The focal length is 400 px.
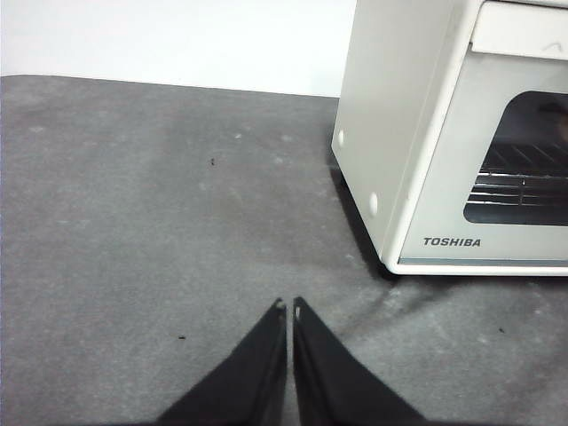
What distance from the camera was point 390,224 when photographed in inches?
10.91

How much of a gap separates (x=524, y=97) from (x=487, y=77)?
0.027m

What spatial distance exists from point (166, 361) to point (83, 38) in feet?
1.968

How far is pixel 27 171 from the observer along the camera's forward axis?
402 mm

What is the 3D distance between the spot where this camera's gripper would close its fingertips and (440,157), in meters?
0.156

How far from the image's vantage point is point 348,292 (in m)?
0.301

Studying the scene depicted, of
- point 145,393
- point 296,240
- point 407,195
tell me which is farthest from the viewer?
point 296,240

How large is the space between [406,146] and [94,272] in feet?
0.764

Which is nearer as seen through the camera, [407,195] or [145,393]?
[145,393]

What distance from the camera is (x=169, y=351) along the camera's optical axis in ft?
0.797

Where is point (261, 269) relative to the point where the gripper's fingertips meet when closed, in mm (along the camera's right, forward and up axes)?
(-24, 190, -14)

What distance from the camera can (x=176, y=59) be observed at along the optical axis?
26.26 inches

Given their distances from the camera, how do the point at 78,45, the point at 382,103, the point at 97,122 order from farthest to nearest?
1. the point at 78,45
2. the point at 97,122
3. the point at 382,103

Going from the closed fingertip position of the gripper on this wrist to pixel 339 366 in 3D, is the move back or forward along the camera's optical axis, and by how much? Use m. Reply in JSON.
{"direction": "back", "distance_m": 0.043}

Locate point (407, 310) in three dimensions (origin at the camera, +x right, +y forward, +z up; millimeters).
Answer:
(85, 292, -70)

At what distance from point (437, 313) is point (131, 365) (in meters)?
0.207

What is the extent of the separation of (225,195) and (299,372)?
1.035 ft

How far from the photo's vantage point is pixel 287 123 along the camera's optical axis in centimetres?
58.5

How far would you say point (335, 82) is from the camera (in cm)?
70.9

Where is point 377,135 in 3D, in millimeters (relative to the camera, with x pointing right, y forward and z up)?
(65, 303, 59)

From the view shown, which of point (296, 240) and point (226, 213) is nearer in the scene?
point (296, 240)

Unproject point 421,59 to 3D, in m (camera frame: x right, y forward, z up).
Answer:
(0.075, 0.234, 0.089)

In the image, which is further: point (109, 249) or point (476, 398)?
point (109, 249)

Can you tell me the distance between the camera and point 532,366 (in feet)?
0.853

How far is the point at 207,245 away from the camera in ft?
1.089

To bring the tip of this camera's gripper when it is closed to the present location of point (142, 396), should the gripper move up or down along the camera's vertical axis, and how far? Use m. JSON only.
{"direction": "down", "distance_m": 0.069}

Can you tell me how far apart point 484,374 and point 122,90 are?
613 millimetres
